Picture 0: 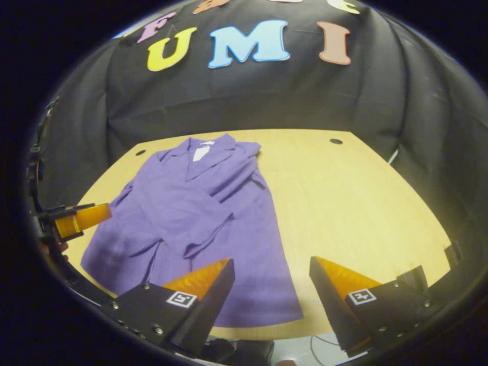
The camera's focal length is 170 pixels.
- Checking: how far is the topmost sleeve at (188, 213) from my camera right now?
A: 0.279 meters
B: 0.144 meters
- A
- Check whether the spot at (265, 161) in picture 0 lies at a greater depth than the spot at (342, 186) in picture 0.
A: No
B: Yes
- B
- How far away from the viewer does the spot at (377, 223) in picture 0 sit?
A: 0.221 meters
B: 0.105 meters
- A
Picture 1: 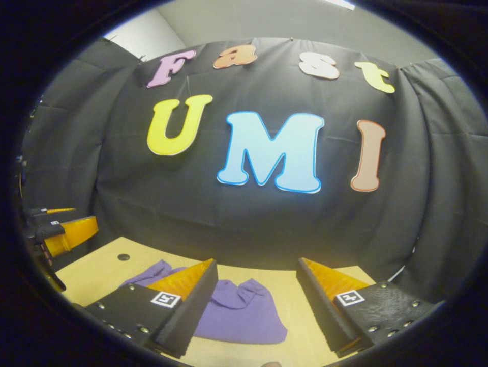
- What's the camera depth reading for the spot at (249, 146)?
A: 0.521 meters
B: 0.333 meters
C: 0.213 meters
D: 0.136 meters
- A
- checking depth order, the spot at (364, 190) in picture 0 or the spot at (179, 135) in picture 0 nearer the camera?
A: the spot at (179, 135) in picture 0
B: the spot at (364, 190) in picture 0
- B
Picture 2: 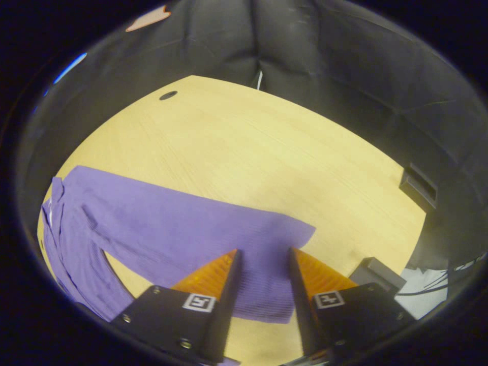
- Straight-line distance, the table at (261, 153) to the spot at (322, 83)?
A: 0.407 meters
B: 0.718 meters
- A
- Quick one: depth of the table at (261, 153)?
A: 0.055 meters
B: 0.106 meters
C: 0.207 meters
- C
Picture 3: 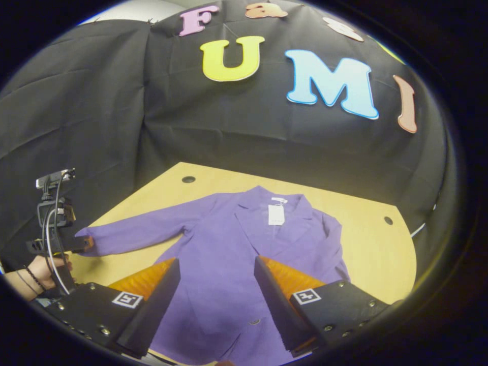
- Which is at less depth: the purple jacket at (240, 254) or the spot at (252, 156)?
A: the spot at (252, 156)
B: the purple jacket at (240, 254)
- B
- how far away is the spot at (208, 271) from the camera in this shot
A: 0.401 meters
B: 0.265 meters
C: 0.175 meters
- B
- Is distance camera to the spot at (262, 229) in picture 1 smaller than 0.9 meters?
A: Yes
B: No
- A
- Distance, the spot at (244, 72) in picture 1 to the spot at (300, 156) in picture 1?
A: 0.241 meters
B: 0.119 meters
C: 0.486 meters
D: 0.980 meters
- C
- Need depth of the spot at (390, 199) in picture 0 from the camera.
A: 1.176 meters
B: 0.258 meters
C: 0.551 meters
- B
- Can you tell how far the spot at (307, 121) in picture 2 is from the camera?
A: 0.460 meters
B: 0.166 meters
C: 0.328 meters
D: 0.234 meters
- D
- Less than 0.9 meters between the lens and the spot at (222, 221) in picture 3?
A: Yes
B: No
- A
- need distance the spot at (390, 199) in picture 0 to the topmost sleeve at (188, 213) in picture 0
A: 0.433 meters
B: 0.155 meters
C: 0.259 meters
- A
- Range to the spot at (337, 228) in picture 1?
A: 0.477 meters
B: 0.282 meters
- A
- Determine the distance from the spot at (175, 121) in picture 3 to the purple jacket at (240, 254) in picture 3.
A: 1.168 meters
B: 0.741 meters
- B
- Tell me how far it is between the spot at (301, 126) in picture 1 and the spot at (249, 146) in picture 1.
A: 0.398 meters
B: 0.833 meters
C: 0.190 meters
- C
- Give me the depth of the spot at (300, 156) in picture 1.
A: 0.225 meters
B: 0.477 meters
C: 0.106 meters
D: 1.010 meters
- B
